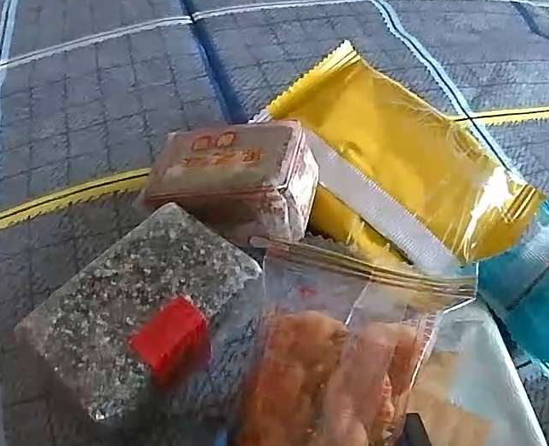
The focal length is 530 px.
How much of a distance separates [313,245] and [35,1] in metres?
0.247

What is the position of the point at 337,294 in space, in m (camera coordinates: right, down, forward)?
(0.015, 0.017, 0.123)

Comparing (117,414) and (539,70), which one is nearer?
(117,414)

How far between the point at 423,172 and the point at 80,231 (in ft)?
0.383

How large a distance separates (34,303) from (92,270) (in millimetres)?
37

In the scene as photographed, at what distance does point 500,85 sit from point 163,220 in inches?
7.35

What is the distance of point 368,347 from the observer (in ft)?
0.354

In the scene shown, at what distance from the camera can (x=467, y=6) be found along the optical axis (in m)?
0.294

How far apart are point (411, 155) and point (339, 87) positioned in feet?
0.122

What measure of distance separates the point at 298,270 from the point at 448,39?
0.193 meters

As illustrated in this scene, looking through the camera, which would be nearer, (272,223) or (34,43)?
(272,223)

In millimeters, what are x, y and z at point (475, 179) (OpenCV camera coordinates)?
(69, -16, 171)

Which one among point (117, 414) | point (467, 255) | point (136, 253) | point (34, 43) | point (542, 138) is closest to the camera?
point (117, 414)

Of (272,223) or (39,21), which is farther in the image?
(39,21)

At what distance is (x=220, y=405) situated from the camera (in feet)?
0.443

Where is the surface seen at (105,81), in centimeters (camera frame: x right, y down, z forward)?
(-7.6, -6.5, 22.1)

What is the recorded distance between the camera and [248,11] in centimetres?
26.3

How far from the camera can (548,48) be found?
0.275 meters

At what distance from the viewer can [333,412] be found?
101mm

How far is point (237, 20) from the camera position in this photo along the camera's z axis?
256mm

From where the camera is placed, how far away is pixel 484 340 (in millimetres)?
133

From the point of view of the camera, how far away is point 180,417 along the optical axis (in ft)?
0.434

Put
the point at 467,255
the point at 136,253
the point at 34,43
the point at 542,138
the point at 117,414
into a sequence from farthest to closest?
1. the point at 34,43
2. the point at 542,138
3. the point at 467,255
4. the point at 136,253
5. the point at 117,414
